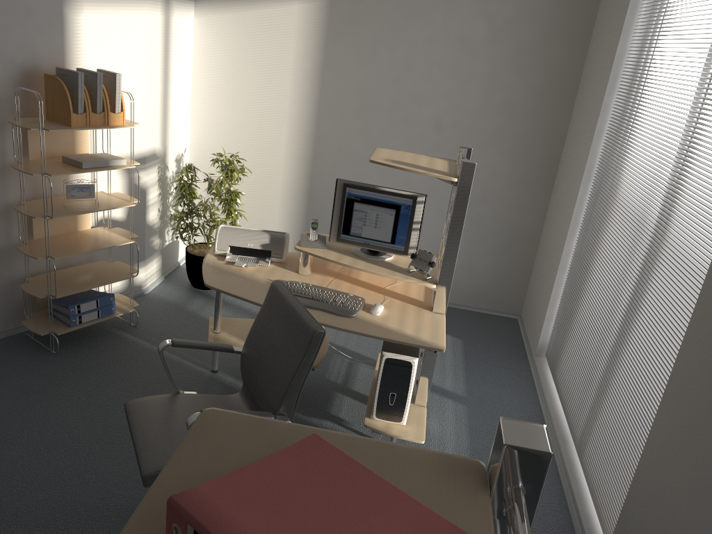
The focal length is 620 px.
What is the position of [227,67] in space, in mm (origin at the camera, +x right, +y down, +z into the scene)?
(-1022, -1592, 4910)

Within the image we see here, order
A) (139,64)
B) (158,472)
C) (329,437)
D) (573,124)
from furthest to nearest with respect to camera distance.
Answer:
1. (573,124)
2. (139,64)
3. (158,472)
4. (329,437)

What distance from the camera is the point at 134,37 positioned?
4045 mm

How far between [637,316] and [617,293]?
337 millimetres

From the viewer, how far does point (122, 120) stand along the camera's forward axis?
3.73 metres

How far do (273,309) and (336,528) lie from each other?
1872mm

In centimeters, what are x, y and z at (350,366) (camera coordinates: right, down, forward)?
(-4, 67, 414)

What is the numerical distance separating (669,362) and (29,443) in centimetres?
296

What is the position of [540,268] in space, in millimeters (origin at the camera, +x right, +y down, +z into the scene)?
(1452, 8, 4849)

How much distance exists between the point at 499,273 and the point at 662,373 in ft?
8.83

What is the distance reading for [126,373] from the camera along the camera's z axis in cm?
371

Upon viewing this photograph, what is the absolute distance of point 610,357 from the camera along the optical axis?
3145 mm

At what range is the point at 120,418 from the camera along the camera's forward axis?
331 cm

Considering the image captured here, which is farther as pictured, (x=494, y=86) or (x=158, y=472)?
(x=494, y=86)

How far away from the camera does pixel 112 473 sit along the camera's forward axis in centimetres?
292

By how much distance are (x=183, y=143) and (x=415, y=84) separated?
193cm

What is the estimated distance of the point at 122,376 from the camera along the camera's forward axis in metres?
3.68

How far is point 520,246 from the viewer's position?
5082 mm

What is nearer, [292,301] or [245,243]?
[292,301]

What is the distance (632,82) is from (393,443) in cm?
333

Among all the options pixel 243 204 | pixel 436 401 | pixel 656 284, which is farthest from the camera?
pixel 243 204

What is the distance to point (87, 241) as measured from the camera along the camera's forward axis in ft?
12.8
